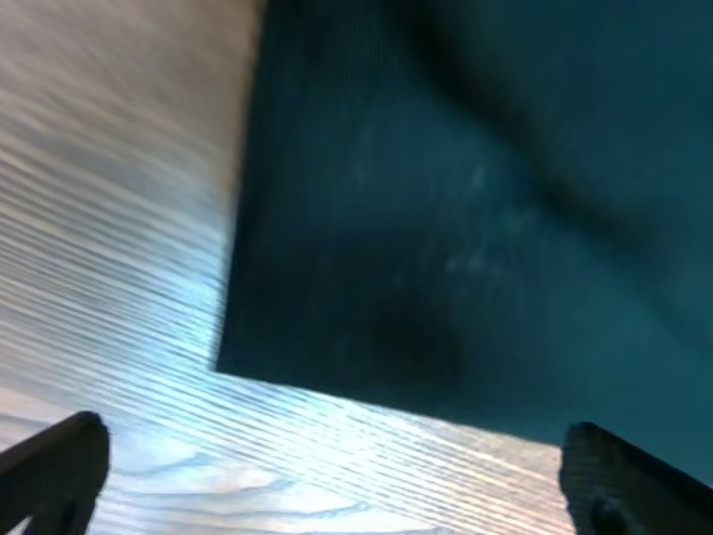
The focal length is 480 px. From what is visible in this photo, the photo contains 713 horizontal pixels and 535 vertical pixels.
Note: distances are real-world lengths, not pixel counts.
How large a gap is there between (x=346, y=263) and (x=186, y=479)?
10.4 centimetres

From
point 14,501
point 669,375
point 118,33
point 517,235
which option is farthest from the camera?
point 669,375

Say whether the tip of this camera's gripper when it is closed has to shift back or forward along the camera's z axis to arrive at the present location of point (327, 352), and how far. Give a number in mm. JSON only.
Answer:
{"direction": "forward", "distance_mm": 54}

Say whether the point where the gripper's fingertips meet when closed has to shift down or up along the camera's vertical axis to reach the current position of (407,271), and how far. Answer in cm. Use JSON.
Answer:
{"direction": "up", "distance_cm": 3.3}

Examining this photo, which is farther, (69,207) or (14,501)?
(69,207)

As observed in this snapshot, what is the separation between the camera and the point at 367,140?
0.121 meters

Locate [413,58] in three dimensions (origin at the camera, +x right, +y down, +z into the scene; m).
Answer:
(0.013, -0.049, 0.113)

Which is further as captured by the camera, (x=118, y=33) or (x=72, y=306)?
(x=72, y=306)

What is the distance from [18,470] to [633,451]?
95mm

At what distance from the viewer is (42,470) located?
0.238 ft

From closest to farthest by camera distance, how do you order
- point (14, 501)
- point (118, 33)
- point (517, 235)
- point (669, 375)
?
point (14, 501) < point (118, 33) < point (517, 235) < point (669, 375)

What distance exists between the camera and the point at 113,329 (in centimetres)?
14.4

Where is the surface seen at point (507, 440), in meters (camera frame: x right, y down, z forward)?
(0.051, 0.059, 0.166)

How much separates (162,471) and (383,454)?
0.262 ft

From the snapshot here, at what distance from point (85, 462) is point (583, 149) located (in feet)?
0.429

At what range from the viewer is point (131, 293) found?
0.455 ft

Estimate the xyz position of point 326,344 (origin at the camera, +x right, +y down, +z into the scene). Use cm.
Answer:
(-0.9, 2.3, 14.7)

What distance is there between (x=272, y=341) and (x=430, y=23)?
0.315 ft

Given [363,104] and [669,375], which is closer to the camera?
[363,104]

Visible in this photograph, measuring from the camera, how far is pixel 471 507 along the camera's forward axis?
0.180 m

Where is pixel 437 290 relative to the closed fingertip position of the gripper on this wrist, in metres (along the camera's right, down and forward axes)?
(0.028, -0.027, 0.045)

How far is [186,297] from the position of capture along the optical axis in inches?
5.49

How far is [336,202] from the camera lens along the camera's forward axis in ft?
0.420

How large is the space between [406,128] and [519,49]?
0.031 metres

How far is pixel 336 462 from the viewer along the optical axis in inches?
6.66

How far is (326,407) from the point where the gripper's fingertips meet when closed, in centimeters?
6.5

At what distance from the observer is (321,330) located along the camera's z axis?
0.477 ft
